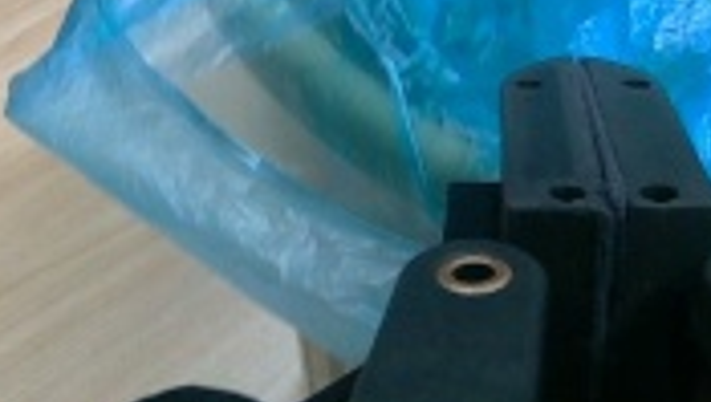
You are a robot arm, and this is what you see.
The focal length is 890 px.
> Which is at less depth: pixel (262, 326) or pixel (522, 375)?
Pixel (522, 375)
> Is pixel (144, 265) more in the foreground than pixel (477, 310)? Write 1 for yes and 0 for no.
0
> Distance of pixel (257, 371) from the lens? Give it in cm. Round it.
32 centimeters
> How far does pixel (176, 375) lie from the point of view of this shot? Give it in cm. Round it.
32 centimeters
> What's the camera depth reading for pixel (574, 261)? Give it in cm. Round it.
8 centimeters
